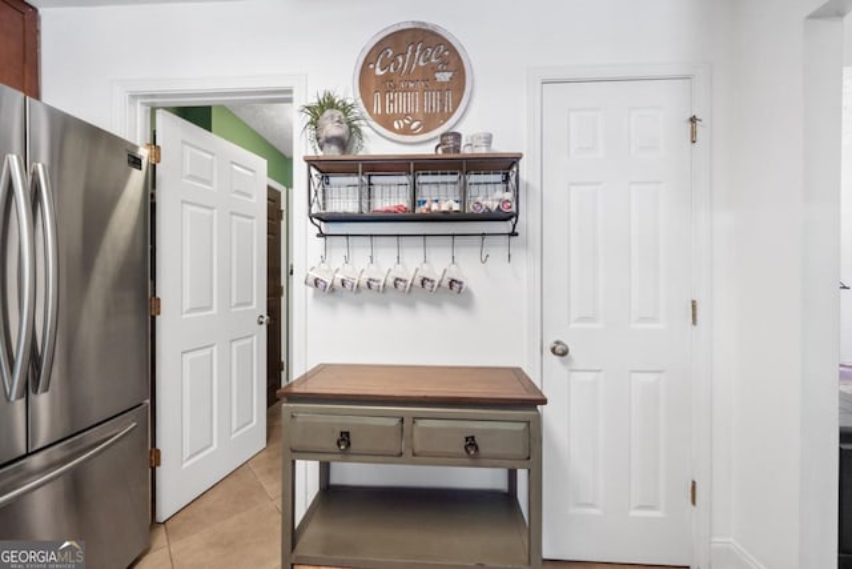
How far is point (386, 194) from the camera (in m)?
1.731
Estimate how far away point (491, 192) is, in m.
1.626
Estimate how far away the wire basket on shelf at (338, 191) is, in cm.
174.5
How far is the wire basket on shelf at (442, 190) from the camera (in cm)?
169.9
